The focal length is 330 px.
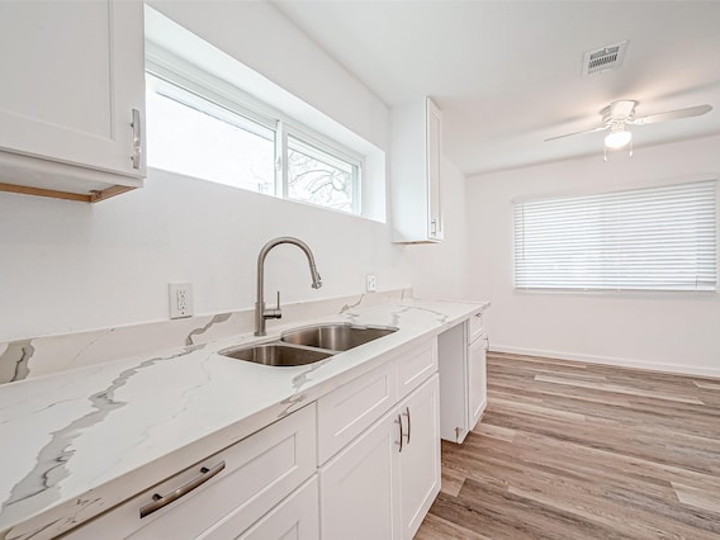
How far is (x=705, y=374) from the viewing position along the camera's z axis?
347 cm

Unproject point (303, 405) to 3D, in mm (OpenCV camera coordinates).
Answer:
(-129, 305, 754)

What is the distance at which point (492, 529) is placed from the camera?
4.89 feet

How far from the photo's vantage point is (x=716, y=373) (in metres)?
3.43

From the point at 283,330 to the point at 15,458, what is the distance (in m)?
1.01

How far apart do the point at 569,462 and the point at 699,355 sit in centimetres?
266

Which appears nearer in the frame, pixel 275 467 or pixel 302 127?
pixel 275 467

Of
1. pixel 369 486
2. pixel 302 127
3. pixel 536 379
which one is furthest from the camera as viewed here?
pixel 536 379

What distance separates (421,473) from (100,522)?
4.30 ft

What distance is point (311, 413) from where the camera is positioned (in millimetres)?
792

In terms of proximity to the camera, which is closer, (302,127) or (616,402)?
(302,127)

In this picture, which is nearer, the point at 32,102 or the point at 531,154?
the point at 32,102

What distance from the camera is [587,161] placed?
3921 mm

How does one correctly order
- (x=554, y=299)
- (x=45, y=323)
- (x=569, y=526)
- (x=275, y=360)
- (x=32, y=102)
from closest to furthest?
1. (x=32, y=102)
2. (x=45, y=323)
3. (x=275, y=360)
4. (x=569, y=526)
5. (x=554, y=299)

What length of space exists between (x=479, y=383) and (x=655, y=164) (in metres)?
3.20

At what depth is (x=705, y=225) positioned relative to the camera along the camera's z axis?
345cm

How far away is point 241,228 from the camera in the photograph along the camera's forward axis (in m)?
1.41

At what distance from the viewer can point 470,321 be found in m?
2.25

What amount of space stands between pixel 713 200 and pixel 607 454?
2.98m

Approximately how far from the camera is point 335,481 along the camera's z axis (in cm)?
87

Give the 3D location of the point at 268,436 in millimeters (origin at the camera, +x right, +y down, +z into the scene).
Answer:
(-186, 336, 669)

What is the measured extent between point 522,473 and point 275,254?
1.80m

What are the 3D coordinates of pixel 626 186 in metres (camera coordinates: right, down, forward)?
(2.89, -0.90, 3.73)
